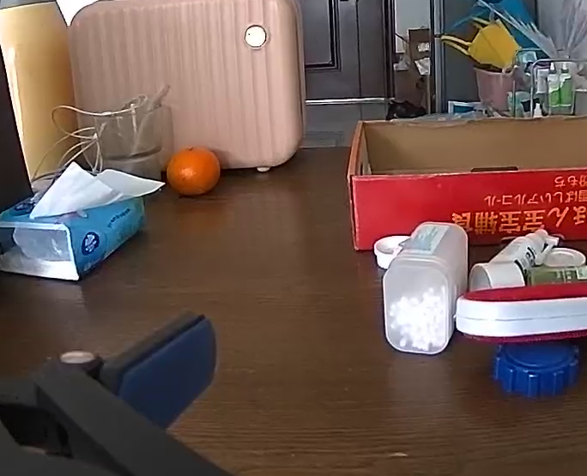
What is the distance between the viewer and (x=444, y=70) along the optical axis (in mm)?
3248

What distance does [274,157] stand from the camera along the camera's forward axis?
32.04 inches

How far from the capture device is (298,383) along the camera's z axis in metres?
0.403

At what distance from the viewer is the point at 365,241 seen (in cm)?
57.3

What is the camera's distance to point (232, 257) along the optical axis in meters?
0.594

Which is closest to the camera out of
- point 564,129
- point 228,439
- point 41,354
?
point 228,439

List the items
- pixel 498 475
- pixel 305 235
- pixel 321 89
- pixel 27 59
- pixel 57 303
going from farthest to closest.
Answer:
1. pixel 321 89
2. pixel 27 59
3. pixel 305 235
4. pixel 57 303
5. pixel 498 475

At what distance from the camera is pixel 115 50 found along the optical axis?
2.538 ft

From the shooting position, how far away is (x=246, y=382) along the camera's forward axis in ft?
1.339

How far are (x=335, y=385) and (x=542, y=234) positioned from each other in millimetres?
245

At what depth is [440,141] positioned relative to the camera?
75.1cm

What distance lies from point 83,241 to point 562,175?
43.1 centimetres

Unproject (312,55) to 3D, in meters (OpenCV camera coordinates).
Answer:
(0.133, -1.459, 5.015)

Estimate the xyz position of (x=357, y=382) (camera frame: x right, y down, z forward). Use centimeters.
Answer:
(3.8, 9.2, 39.9)

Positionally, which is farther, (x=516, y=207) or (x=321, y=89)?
(x=321, y=89)

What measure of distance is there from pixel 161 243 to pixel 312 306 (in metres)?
0.207

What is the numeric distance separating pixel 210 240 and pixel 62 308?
0.171 meters

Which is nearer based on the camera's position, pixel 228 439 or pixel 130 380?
pixel 130 380

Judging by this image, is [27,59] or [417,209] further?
[27,59]

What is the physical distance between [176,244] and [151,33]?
0.296 meters

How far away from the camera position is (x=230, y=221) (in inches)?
26.73

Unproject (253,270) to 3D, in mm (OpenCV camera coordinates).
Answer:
(-35, 29, 563)

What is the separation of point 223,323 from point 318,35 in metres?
4.770
